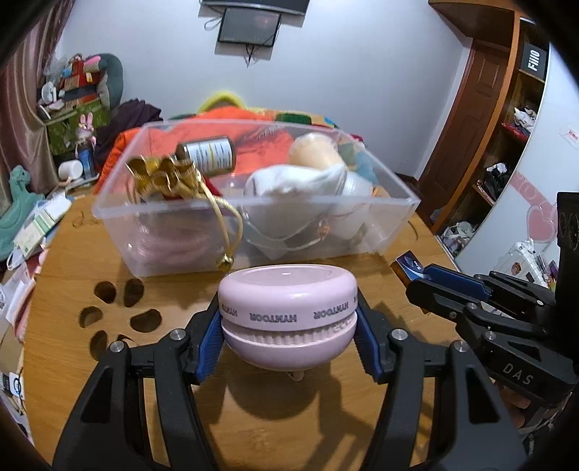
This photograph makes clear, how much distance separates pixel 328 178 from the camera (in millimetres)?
168

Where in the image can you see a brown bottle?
(212, 154)

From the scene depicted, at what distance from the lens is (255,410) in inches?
4.23

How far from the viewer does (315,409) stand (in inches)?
4.51

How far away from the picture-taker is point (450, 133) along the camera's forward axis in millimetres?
1690

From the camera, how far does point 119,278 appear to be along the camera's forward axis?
0.144 metres

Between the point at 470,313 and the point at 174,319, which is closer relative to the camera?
the point at 470,313

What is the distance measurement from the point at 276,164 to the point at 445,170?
2.296 meters

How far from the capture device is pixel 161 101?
127.7 centimetres

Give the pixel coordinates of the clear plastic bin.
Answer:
(119, 238)

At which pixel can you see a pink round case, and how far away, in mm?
(287, 319), 69 mm

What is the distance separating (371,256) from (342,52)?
182.6 centimetres

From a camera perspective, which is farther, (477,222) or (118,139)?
(477,222)

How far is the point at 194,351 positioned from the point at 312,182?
0.414 feet

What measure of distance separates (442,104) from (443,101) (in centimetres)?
2.9

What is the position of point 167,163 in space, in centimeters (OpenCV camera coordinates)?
(-6.8, -3.9, 10.5)

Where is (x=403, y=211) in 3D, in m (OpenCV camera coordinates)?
(0.103, -0.021, 0.183)

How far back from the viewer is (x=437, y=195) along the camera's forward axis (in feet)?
6.370

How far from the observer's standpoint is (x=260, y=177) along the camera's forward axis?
16.2 cm

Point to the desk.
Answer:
(65, 261)

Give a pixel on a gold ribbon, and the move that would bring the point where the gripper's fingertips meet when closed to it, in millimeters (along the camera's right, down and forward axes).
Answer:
[163,174], offset (-70, -68, -25)

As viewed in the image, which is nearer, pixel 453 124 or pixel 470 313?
pixel 470 313
